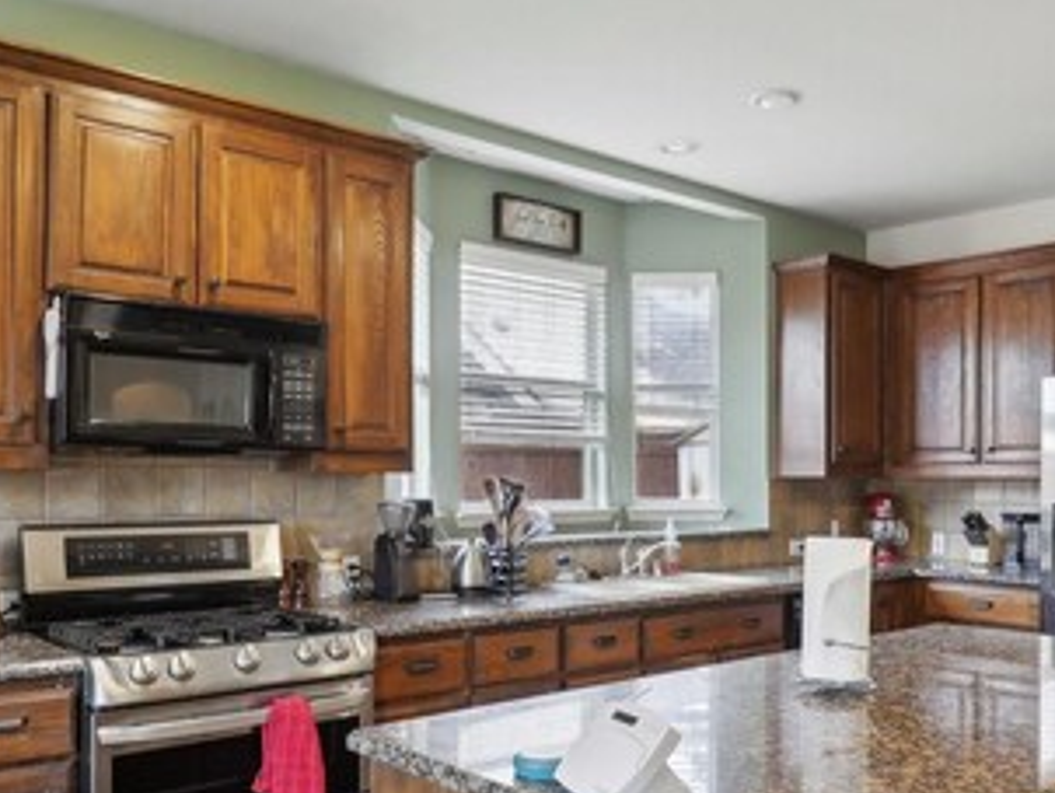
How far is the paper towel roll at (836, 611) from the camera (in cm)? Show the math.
Endpoints: (838, 536), (834, 687)
Physical size ~ 30.1 cm
Size in pixels = sqrt((838 - 834)**2 + (687 - 536)**2) = 151 px
Focal length ~ 1100 px
Depth = focal length * physical size / size in pixels = 1100 * 30.1 / 151 = 219.3 cm
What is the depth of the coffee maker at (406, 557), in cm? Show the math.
Endpoints: (410, 498), (410, 601)
Physical size ~ 34.3 cm
Size in pixels = 601 - 498 = 103 px
Depth = focal length * physical size / size in pixels = 1100 * 34.3 / 103 = 366.3 cm
